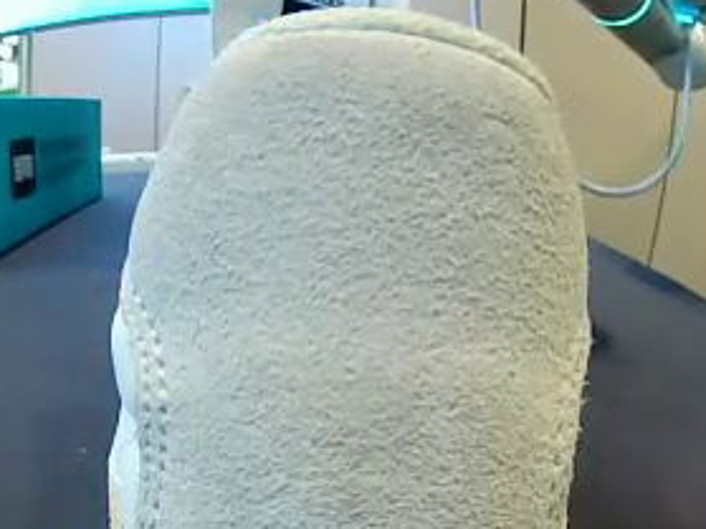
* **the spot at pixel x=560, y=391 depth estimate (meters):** 0.06
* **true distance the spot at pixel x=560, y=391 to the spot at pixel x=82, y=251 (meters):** 0.43
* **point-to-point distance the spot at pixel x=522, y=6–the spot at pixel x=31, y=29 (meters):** 1.83
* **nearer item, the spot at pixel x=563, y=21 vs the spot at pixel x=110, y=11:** spot at pixel x=110, y=11
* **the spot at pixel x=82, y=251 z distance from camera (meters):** 0.41
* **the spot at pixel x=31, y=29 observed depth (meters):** 1.32
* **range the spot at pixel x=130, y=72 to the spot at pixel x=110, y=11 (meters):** 1.00
